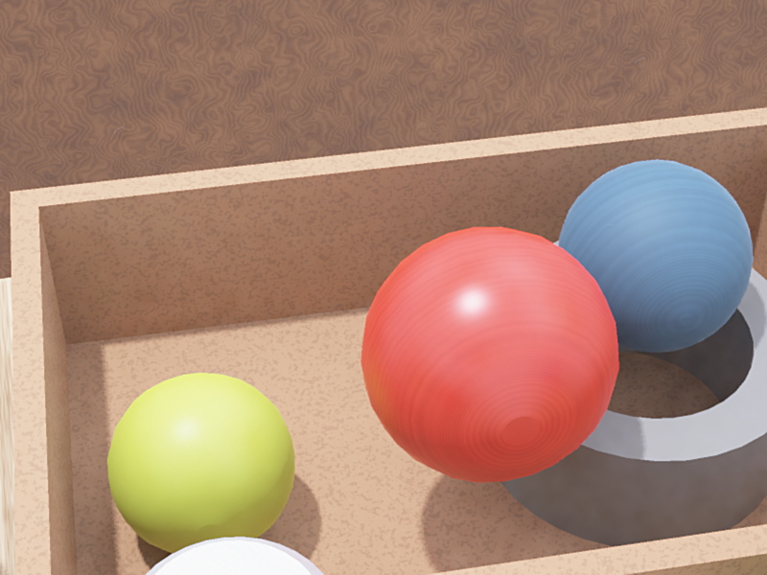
- Tell me the distance from the camera to point (426, 194).
1: 93.4 cm
2: 58.6 cm
- 2
- What distance is the ball at (662, 252) from the camera at?
1: 50.6 cm
2: 108.4 cm
- 1
- Report the depth value at point (570, 380).
1: 45.8 cm
2: 30.4 cm
- 1
- Under 70 cm from the camera, point (488, 83)?
1: Yes
2: No
- 2
- Need to know the nearer one: point (268, 187) or point (745, 58).
1: point (745, 58)
2: point (268, 187)
- 2
- Can you tell how far point (507, 220) is from the camera?
1: 60.4 cm
2: 126.3 cm
- 1
- How far apart, point to point, are point (268, 187) and the ball at (662, 252)?
1: 15.0 cm
2: 7.0 cm
3: 32.0 cm
- 1
